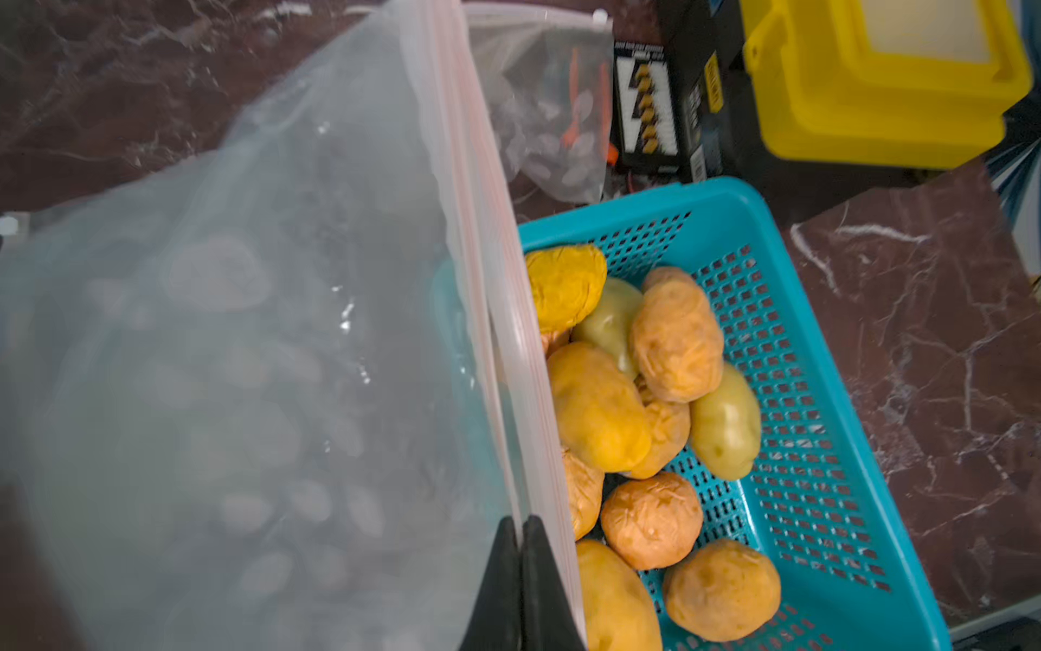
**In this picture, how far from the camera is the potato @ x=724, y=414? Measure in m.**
0.286 meters

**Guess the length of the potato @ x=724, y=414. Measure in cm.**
8.8 centimeters

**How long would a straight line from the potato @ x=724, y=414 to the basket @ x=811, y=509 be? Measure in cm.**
10.2 centimeters

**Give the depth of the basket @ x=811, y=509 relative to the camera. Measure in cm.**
29.0 centimeters

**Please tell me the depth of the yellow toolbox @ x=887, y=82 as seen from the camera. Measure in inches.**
8.7 inches

